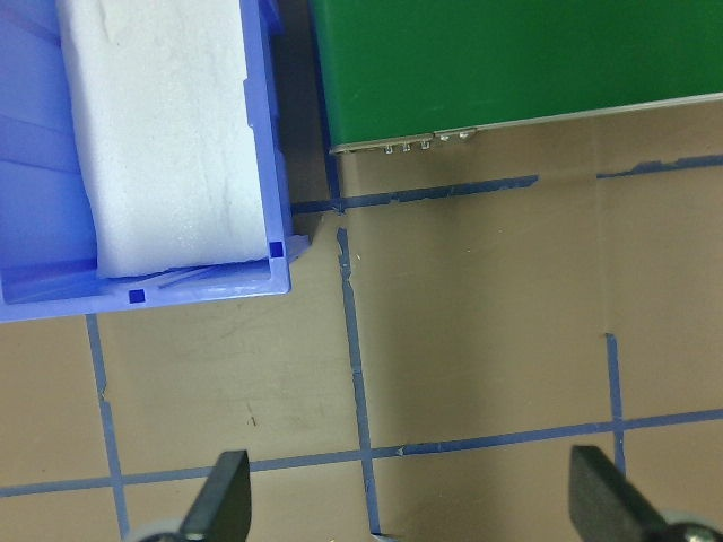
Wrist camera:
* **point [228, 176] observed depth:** 44.1 cm
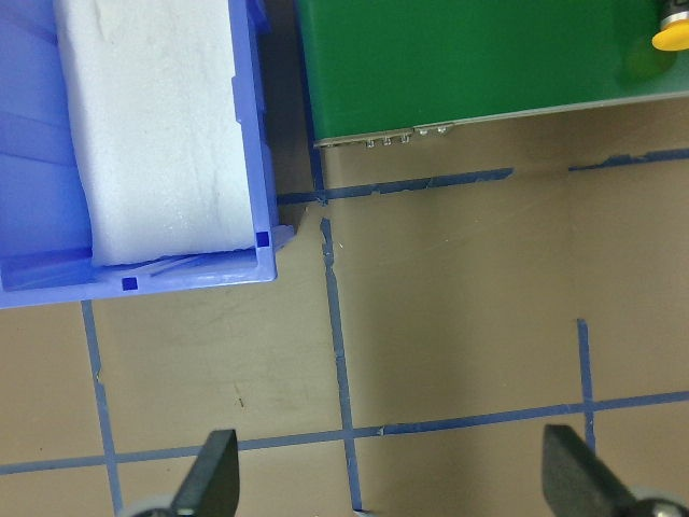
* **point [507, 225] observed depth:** 47.9 cm
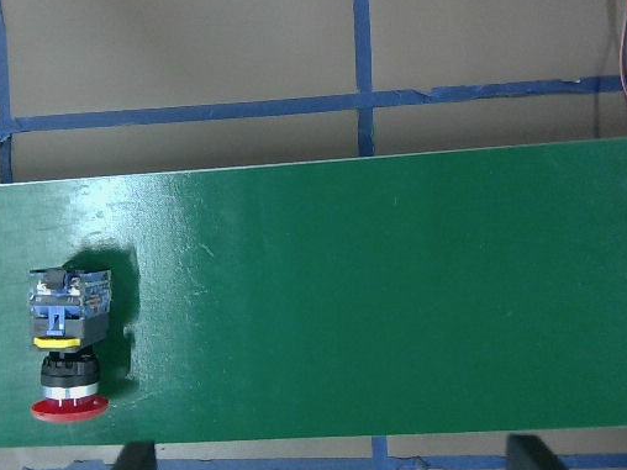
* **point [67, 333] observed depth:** 29.5 cm
